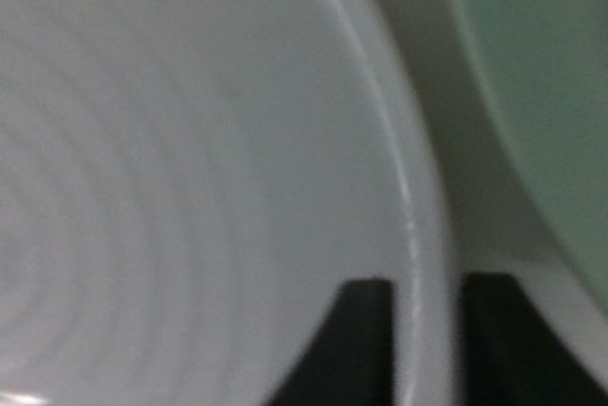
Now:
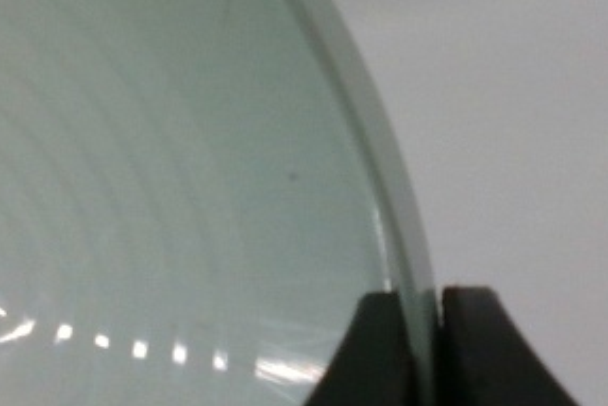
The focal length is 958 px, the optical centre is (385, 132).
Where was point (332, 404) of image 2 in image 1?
on the gripper
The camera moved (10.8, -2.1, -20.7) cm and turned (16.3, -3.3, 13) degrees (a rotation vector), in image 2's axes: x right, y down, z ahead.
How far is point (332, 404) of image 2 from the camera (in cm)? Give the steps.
In image 1: it moves with the camera, so can't triangulate
Depth: about 8.8 cm
